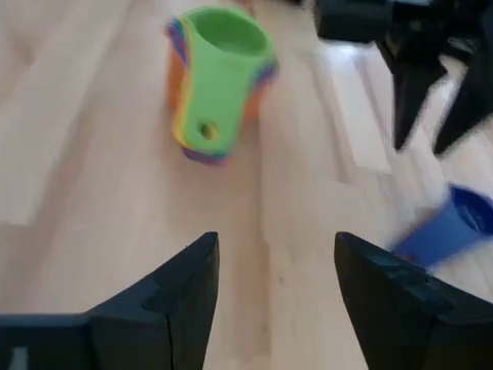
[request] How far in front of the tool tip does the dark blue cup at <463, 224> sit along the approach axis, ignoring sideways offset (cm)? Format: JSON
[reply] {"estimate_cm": 15.1}
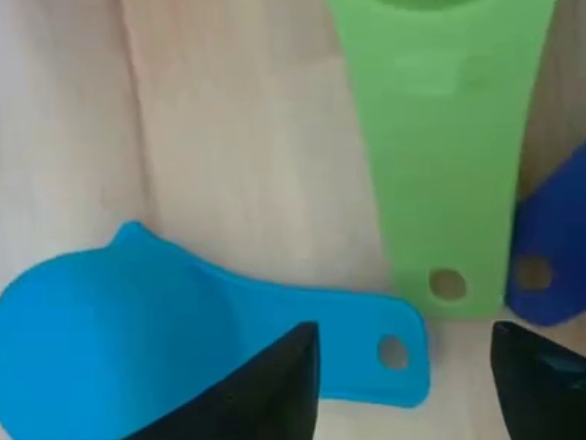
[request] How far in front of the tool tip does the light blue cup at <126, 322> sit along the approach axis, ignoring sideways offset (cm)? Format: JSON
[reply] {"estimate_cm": 2.1}
